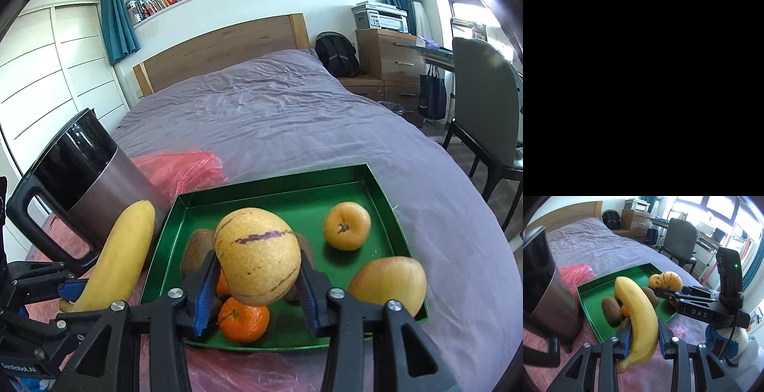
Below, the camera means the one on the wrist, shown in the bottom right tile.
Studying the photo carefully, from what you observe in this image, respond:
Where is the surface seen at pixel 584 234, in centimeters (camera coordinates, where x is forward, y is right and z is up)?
(59.3, -56.1, 60.4)

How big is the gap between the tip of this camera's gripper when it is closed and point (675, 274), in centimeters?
10.1

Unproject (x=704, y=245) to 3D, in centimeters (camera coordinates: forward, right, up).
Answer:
(78.4, 71.3, 61.8)

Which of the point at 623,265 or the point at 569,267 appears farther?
the point at 623,265

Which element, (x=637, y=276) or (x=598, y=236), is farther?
(x=598, y=236)

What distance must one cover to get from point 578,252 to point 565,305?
43.3 centimetres

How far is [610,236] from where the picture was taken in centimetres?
62.5

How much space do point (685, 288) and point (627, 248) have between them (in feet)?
1.516

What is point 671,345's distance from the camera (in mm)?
73

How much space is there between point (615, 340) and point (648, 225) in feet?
6.571

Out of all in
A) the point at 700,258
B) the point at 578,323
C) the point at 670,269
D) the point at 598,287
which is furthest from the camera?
the point at 700,258

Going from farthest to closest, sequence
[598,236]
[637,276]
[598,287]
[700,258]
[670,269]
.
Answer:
[700,258] → [598,236] → [670,269] → [637,276] → [598,287]

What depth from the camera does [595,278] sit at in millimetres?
283

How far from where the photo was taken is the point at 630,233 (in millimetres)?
1347

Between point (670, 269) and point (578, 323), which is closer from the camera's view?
point (578, 323)

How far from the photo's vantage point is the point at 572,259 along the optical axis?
331 millimetres

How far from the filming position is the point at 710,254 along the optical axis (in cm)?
107.5

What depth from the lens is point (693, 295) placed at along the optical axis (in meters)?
0.178

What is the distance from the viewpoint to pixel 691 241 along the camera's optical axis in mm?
753

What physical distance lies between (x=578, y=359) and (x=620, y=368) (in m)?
0.039

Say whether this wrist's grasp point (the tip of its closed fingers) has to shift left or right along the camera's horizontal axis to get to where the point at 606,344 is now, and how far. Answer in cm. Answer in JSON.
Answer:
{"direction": "left", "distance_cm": 3.3}

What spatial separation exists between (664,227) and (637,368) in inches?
59.80

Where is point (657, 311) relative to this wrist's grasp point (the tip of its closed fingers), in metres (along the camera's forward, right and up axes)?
(0.135, 0.039, -0.004)

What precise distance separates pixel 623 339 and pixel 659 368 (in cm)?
15.1

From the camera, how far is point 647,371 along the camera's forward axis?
14.8cm

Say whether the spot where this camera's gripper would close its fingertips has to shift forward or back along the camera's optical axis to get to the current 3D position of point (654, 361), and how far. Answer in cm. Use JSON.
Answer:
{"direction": "forward", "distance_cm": 3.3}

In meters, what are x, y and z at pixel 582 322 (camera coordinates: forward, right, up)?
(0.191, -0.156, -0.063)
